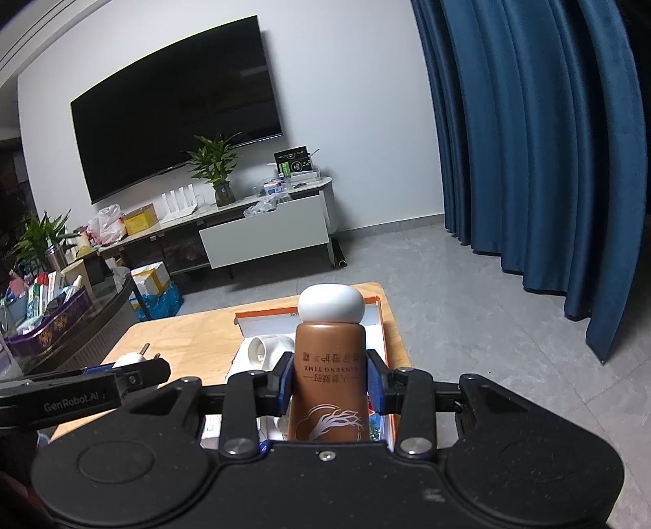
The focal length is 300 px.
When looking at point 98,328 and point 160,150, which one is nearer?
point 98,328

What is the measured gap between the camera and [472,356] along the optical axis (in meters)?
0.841

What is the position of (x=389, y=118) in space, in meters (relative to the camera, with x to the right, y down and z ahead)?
(0.354, -0.966, 1.536)

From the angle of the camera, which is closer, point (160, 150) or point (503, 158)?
point (503, 158)

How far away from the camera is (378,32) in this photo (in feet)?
4.168

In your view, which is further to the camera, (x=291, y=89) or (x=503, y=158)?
(x=291, y=89)

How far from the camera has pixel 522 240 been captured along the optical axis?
1.085 metres

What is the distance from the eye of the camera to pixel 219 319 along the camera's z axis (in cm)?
56.1

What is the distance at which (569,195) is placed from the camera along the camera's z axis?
76.3 cm

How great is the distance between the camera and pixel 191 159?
1522 mm

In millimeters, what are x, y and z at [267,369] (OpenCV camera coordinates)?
(-74, 103, 361)

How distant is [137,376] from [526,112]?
1.204m

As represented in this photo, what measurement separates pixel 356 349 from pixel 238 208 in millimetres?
1431

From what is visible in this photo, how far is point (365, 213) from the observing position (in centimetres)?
183.3

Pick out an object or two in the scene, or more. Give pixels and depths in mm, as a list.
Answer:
- bronze bottle [330, 373]: 115 mm

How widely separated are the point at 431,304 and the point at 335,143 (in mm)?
1076

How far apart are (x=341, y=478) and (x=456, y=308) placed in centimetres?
114.0

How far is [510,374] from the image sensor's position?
2.403 feet
